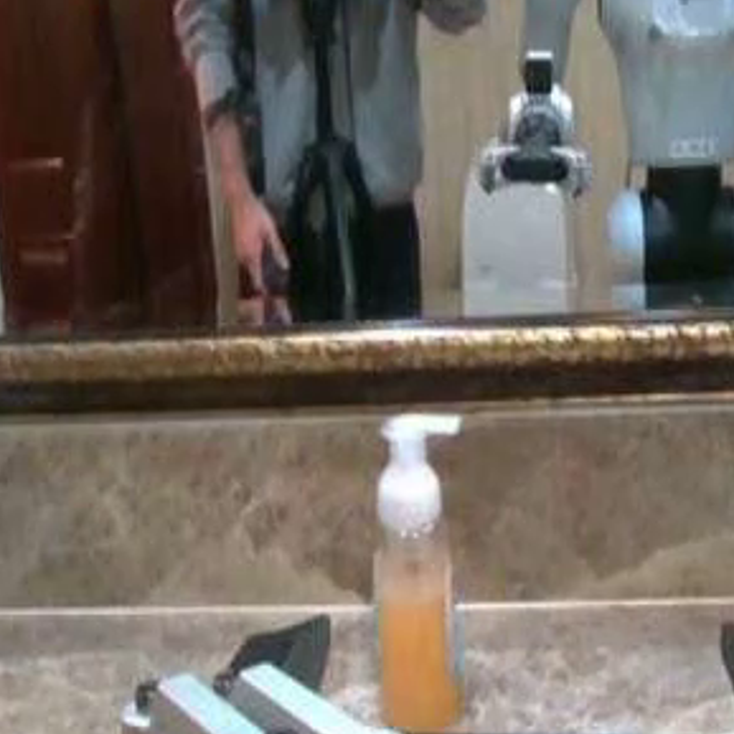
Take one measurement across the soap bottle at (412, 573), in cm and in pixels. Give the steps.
Physical size ≈ 4.0 cm
Opposite edges: (374, 573), (450, 573)
Size in the image = 450 − 374 = 76 px
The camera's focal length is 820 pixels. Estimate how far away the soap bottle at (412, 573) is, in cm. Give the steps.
Distance = focal length × physical size ÷ size in the image = 820 × 4.0 ÷ 76 = 43.2 cm
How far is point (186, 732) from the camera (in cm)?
13.6
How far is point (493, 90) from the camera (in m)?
2.34
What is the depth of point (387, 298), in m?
1.30
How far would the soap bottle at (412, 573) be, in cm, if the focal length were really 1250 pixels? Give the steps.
Distance = focal length × physical size ÷ size in the image = 1250 × 4.0 ÷ 76 = 65.8 cm
